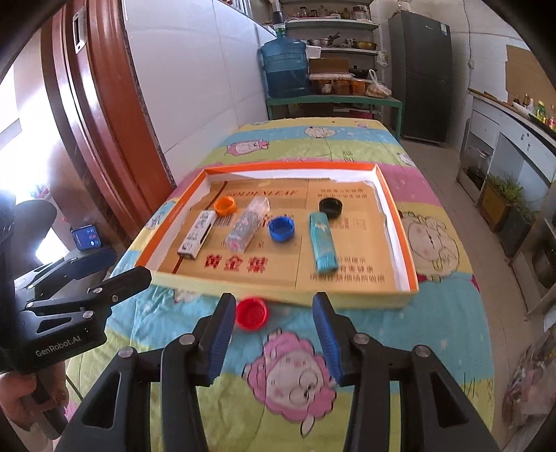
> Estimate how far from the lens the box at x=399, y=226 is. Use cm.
20
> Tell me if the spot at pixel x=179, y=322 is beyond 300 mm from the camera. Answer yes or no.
no
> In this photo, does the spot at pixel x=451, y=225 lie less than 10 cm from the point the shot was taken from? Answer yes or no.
no
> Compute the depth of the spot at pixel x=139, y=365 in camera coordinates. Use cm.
6
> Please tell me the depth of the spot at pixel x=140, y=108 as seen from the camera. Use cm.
27
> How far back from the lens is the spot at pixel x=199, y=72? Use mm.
416
